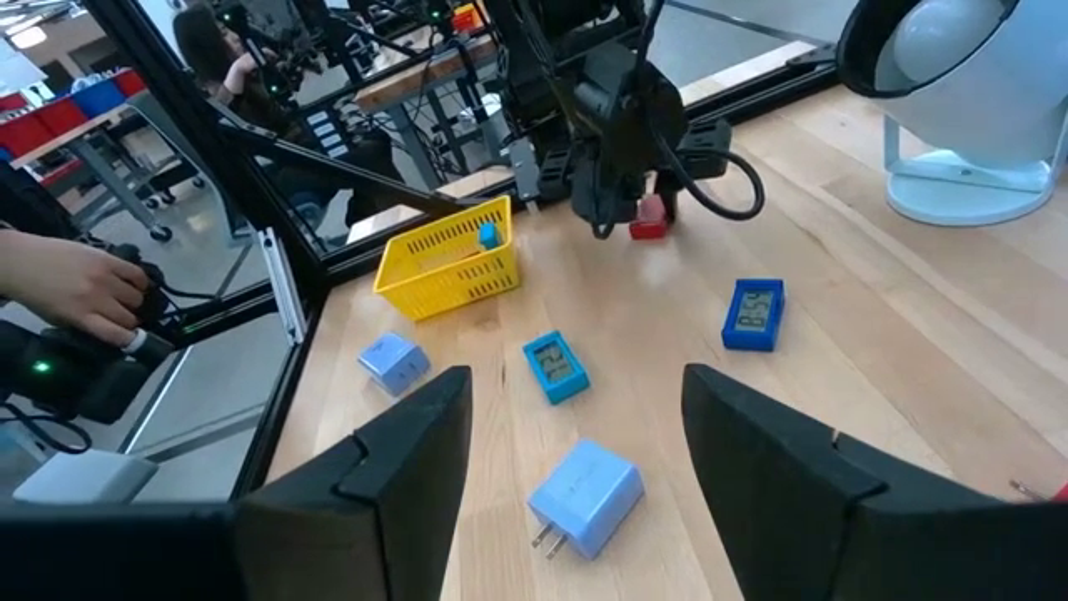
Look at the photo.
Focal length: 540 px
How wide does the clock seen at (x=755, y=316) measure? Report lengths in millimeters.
35mm

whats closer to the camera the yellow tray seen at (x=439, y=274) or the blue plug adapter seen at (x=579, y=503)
the blue plug adapter

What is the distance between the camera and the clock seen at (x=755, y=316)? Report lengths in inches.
15.6in

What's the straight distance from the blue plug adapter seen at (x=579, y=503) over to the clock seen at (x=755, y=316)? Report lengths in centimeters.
19.1cm

